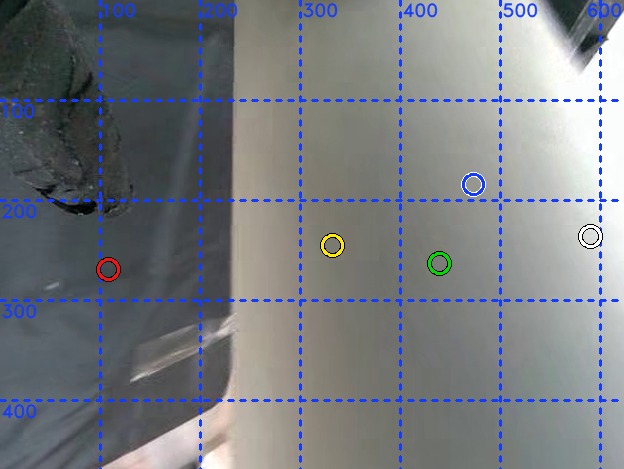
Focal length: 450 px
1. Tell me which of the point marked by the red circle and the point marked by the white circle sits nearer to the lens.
point marked by the white circle
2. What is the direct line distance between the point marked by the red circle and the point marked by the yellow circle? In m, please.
0.312
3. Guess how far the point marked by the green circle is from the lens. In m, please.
0.038
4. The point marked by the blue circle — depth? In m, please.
0.039
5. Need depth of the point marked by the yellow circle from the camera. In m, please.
0.041
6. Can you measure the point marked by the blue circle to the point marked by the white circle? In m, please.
0.011
